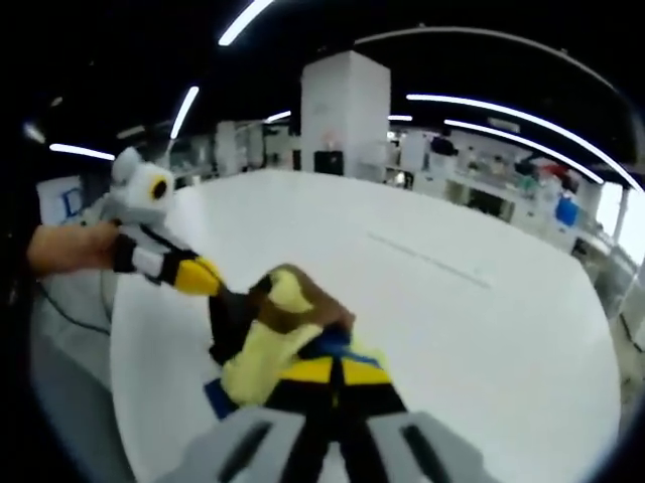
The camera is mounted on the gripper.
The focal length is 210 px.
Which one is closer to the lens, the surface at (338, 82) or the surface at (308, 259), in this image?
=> The surface at (308, 259) sits closer.
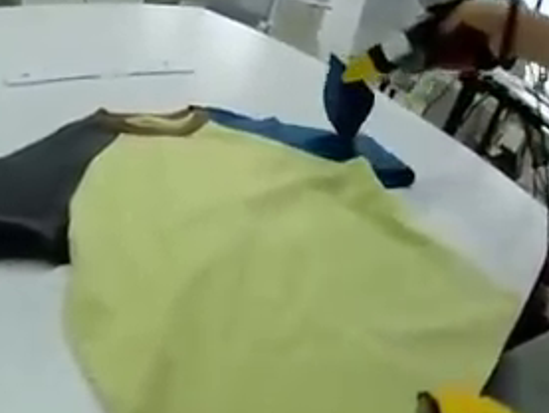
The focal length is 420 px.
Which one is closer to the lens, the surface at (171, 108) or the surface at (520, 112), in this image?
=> The surface at (171, 108) sits closer.
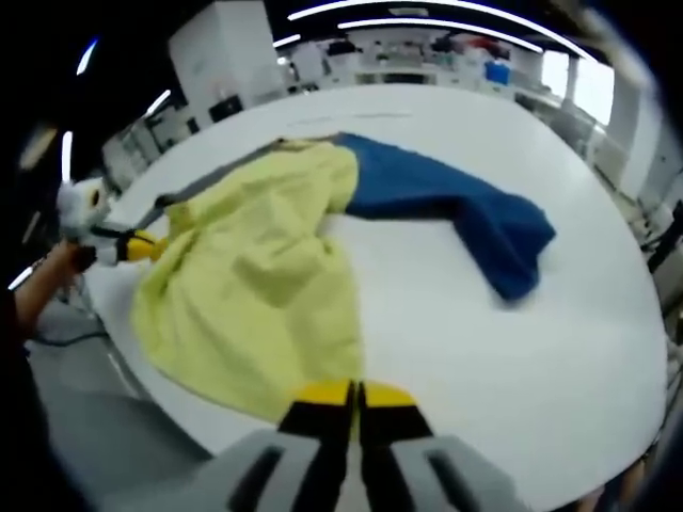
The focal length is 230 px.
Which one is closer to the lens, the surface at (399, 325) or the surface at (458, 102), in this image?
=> The surface at (399, 325) sits closer.
